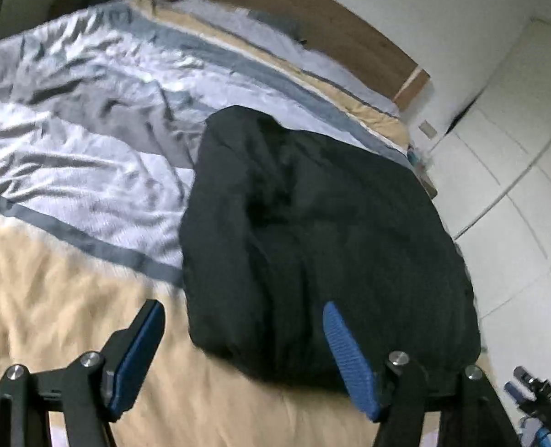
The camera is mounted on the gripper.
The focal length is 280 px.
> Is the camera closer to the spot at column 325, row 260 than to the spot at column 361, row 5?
Yes
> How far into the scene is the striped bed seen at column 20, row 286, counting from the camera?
Approx. 18.4 cm
